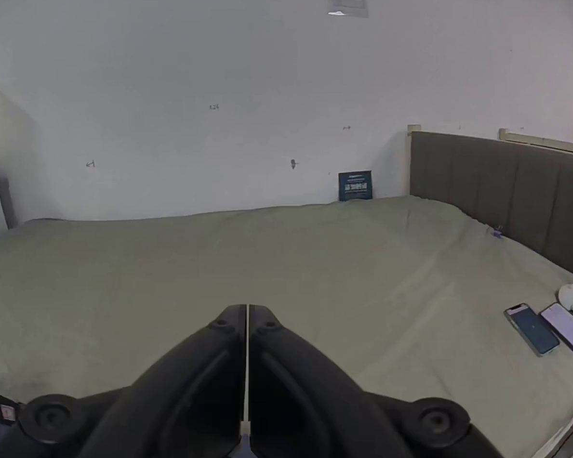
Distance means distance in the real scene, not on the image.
Length of the straight line joining point <147, 49> and point <66, 309>?
108.7 centimeters

What's the depth to point <366, 138>?
123.9 centimeters

What's the camera's distance to point <147, 49>?
91.8 centimeters

What's the distance from my viewpoint to point <464, 117>?
128.9 centimeters

For this image, determine the depth of point <416, 337>.
45.0 centimeters

Judge whether point <327, 34> lies more than 200 centimeters away from the camera. Reply YES or NO.
NO

How far from the camera would you say point <66, 309> is?
47.5 centimeters

